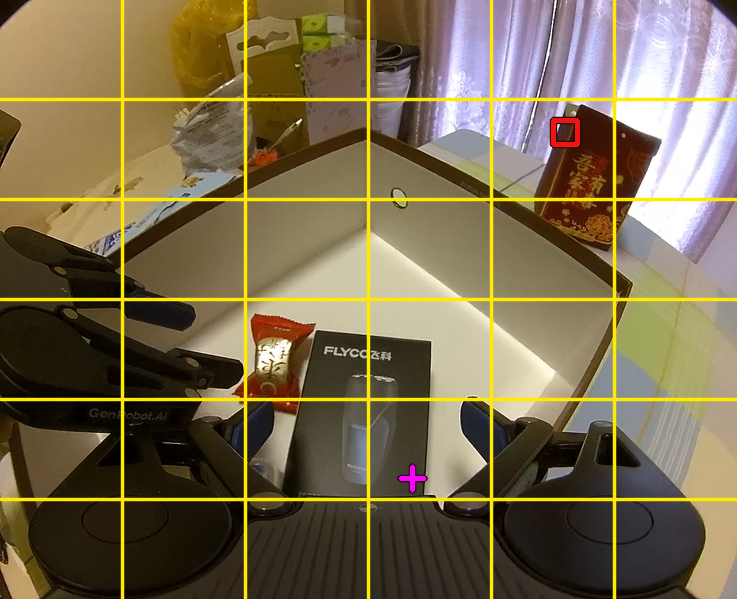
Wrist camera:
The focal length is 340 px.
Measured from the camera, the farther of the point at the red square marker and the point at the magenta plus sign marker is the point at the red square marker.
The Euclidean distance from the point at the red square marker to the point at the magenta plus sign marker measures 0.340 meters.
